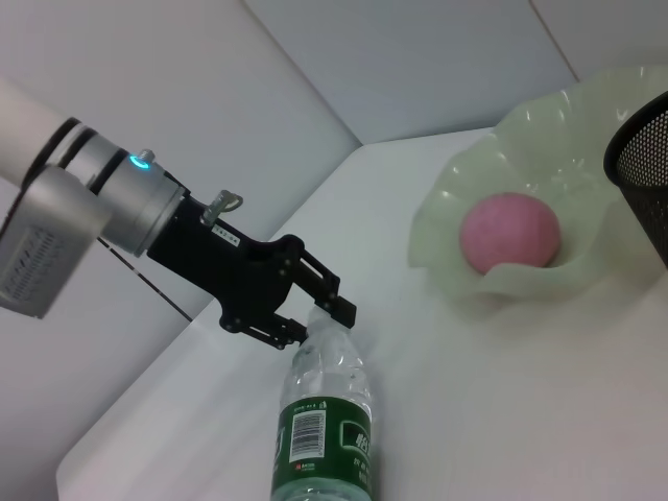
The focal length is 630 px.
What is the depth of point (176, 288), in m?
0.867
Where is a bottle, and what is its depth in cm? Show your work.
Position in the image: (324, 437)
Endpoints: (281, 403), (371, 403)
Apparent size = 371 - 281 = 90 px
True size ≈ 5.8 cm
Depth = focal length * true size / apparent size = 630 * 5.8 / 90 = 40.6 cm
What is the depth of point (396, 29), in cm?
67.0
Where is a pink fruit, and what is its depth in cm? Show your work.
Position in the image: (511, 227)
Endpoints: (460, 237), (559, 225)
Apparent size = sqrt((559 - 460)^2 + (237 - 225)^2) = 100 px
True size ≈ 6.5 cm
Depth = focal length * true size / apparent size = 630 * 6.5 / 100 = 41.0 cm
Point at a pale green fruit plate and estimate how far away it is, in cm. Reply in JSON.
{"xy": [544, 151], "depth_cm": 50.4}
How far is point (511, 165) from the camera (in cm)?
51.4
